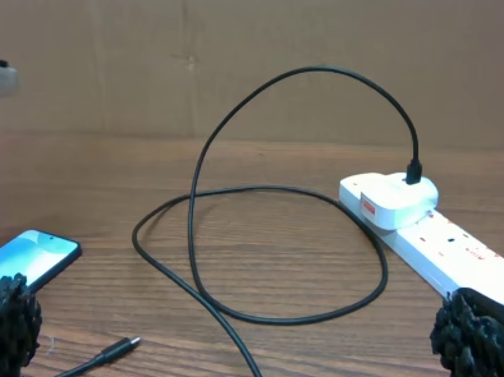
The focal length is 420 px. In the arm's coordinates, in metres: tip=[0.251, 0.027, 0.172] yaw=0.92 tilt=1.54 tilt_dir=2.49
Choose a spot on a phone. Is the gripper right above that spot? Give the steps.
Phone: at (39, 253)
Spot straight below the gripper: below the image
Offset right in the image ≈ -0.200 m
Offset up in the image ≈ 0.239 m
Image right, in the arm's axes = (cos(yaw), sin(yaw)) = (cos(0.92), sin(0.92)) = (0.606, 0.796)
Image up, in the arm's axes = (-sin(yaw), cos(yaw)) = (-0.796, 0.606)
Move = offset right × image right + offset up × image up = -0.200 × (0.606, 0.796) + 0.239 × (-0.796, 0.606) = (-0.311, -0.014) m
Target = tip + move = (0.251, 0.027) + (-0.311, -0.014) = (-0.060, 0.013) m
Distance to move = √((-0.311)² + (-0.014)²) = 0.311 m
Lined up (within 0.02 m)? 0.311 ≥ 0.02, so no
